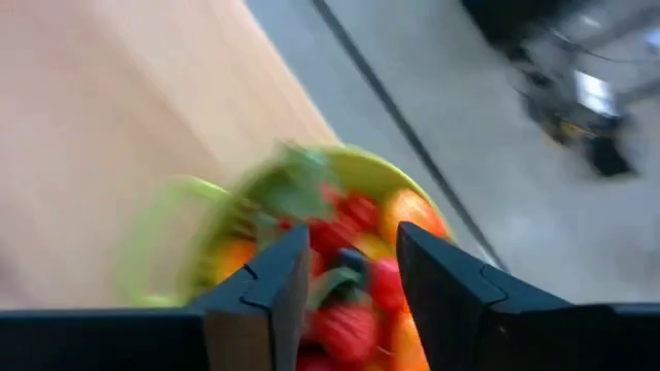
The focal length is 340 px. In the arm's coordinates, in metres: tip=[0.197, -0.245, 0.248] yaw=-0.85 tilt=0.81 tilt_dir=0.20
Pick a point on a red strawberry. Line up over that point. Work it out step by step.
Red strawberry: pixel (344, 323)
Going straight down, the gripper lands at: (257, 265)
Offset right in the image ≈ 0.017 m
Offset up in the image ≈ -0.029 m
Image right, in the arm's axes = (cos(yaw), sin(yaw)) = (cos(-0.85), sin(-0.85)) = (0.660, -0.751)
Image up, in the arm's axes = (-sin(yaw), cos(yaw)) = (0.751, 0.660)
Move = offset right * image right + offset up * image up = 0.017 * (0.660, -0.751) + (-0.029) * (0.751, 0.660) = (-0.011, -0.032) m
Goal = tip + move = (0.197, -0.245) + (-0.011, -0.032) = (0.186, -0.277) m
Distance to move = sqrt((-0.011)^2 + (-0.032)^2) = 0.034 m
Already lined up (within 0.02 m)? 0.034 >= 0.02, so no
